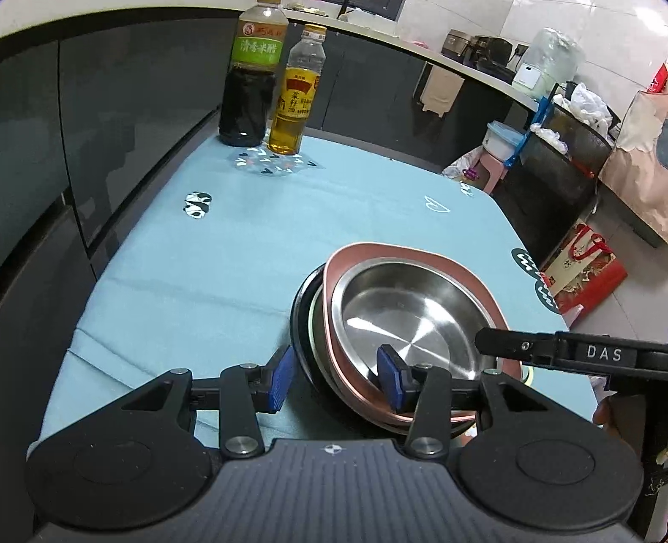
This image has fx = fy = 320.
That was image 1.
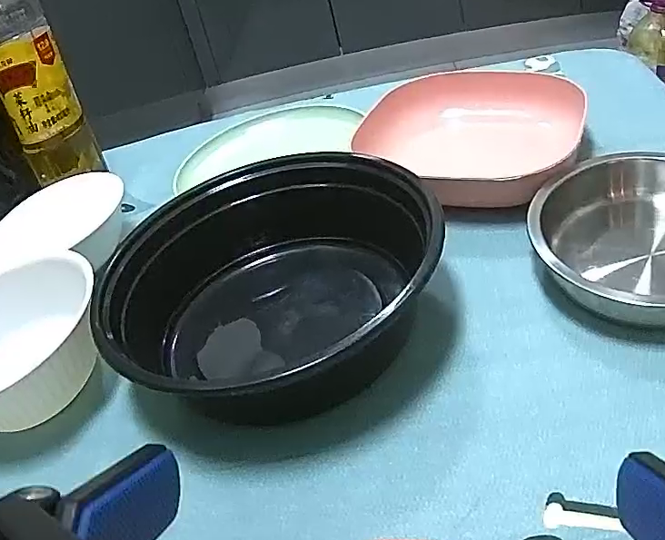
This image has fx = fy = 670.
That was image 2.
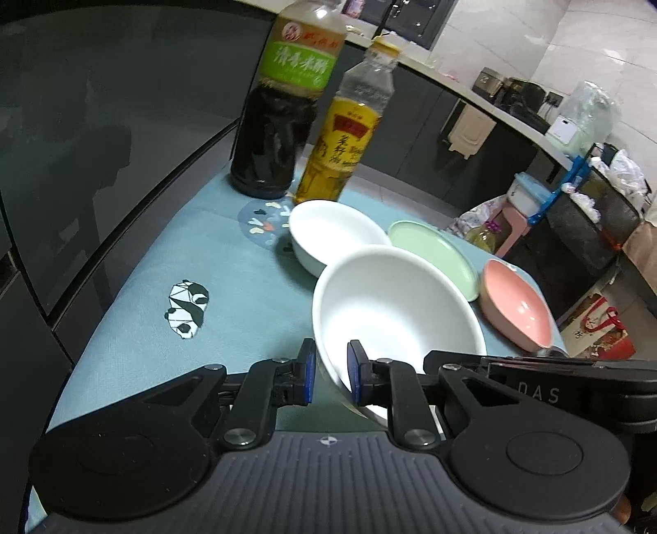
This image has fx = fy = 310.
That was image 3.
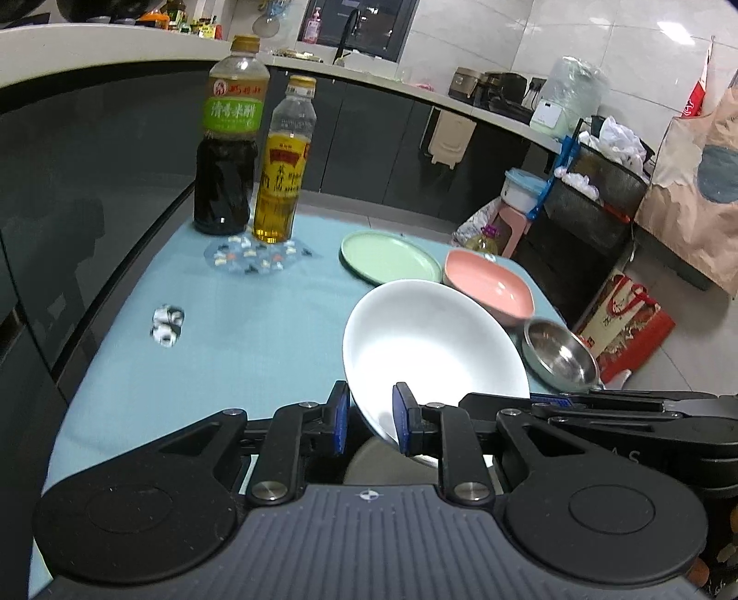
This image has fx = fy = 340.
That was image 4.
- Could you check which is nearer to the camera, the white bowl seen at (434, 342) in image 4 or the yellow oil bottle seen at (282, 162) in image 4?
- The white bowl is the nearer one.
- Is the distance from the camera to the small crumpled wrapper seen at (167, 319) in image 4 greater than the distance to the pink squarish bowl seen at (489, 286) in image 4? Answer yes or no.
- No.
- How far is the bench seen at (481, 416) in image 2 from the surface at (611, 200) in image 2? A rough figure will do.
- Looks like 0.15m.
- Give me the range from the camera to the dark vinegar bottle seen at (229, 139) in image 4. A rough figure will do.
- The camera is 0.35m from the dark vinegar bottle seen at (229, 139) in image 4.
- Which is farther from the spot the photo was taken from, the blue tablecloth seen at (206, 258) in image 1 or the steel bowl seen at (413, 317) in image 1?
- The blue tablecloth, I'd say.
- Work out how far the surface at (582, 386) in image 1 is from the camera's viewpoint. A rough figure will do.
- It's about 0.31m away.
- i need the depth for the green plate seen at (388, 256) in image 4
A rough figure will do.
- The depth is 0.49m.
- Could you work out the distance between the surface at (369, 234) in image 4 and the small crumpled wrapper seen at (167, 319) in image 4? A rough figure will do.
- I'd say 0.32m.
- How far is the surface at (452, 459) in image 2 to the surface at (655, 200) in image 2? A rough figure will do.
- Around 0.19m, point to point.
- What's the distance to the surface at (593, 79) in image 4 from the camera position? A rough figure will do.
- It's 0.95m away.
